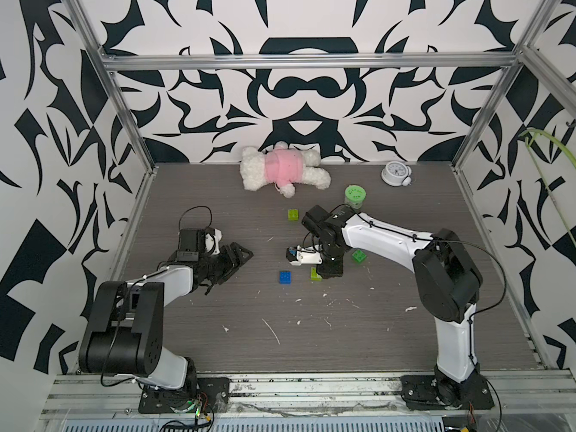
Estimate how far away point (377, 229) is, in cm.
62.3
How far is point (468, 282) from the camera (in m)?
0.54
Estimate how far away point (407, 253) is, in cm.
55.2
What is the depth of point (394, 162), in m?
1.18
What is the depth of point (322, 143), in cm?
121.6
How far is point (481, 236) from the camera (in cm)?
106.2
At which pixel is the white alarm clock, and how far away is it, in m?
(394, 173), 1.159 m
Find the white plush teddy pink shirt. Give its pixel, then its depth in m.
(284, 168), 1.096 m
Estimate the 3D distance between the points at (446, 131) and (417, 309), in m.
0.66
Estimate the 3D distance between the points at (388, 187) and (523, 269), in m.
0.46
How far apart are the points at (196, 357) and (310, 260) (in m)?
0.38
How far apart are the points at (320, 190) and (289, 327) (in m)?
0.48
